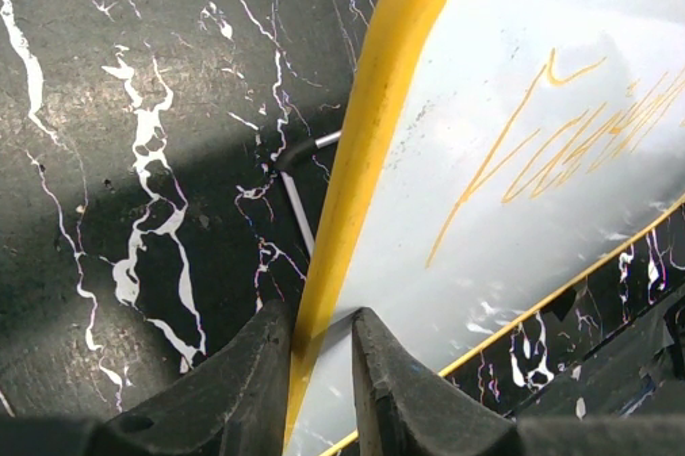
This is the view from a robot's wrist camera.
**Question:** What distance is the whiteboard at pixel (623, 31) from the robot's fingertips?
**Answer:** 9.4 cm.

